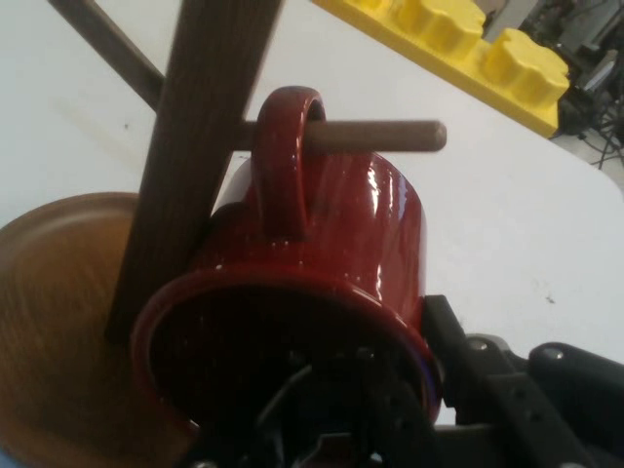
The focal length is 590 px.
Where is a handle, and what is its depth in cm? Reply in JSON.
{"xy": [284, 161], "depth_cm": 13.6}
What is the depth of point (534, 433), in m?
0.10
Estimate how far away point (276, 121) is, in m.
0.14
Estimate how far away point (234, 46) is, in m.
0.14
